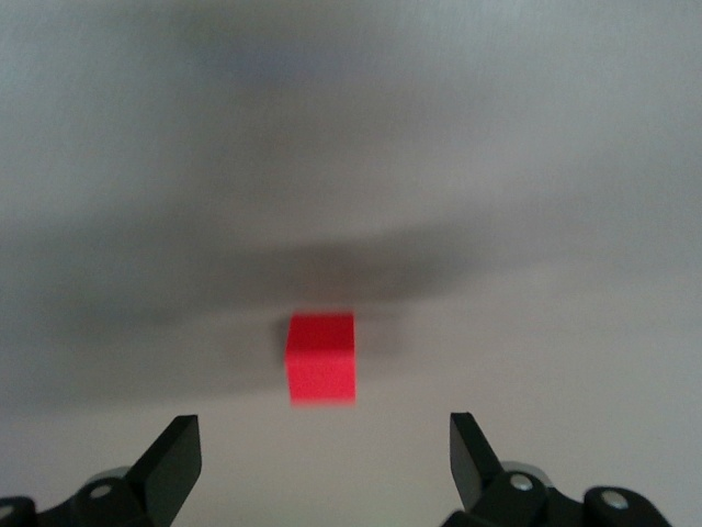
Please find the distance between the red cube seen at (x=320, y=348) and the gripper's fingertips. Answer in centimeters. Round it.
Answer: approx 6 centimeters
